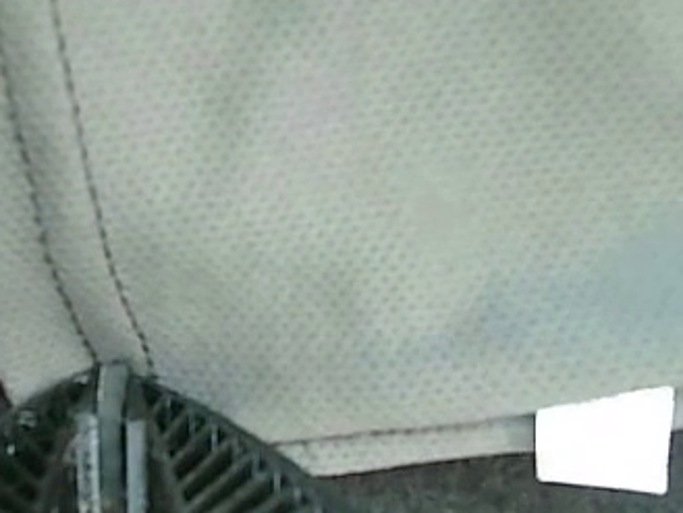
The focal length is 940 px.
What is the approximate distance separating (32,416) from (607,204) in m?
0.10

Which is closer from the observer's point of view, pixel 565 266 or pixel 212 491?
pixel 212 491

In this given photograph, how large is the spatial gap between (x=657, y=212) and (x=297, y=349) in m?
0.06

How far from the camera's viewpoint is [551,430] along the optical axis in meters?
0.17

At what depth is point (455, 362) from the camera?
0.519 feet

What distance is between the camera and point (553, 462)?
17.5 centimetres

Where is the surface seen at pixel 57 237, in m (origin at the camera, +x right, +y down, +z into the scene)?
(-0.042, -0.003, 0.135)

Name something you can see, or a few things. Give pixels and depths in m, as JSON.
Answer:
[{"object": "white tag", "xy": [605, 441], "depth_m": 0.173}, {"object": "stitched hem", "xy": [113, 433], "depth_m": 0.137}]

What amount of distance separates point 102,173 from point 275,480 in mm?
48

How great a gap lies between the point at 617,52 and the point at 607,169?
18 mm

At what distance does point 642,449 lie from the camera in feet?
0.56

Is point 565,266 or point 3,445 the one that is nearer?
point 3,445

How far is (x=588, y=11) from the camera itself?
15.1cm

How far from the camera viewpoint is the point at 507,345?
0.16m

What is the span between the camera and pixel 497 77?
0.500 ft

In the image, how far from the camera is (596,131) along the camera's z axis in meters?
0.16

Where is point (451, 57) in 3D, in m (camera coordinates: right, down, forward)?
(0.017, -0.031, 0.150)

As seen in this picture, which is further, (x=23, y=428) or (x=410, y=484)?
(x=410, y=484)
